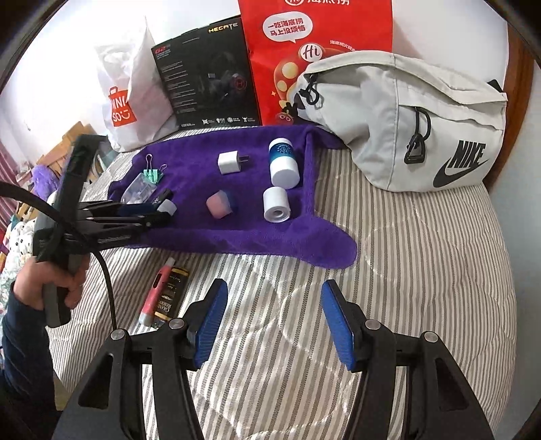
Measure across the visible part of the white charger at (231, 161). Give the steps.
Real size ≈ 4.6 cm
Edges: (217, 164), (248, 159)
Size in the image = √((248 - 217)² + (164 - 159)²) = 31 px
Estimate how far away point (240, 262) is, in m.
0.224
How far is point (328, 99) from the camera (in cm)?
21.4
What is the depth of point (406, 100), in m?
0.152
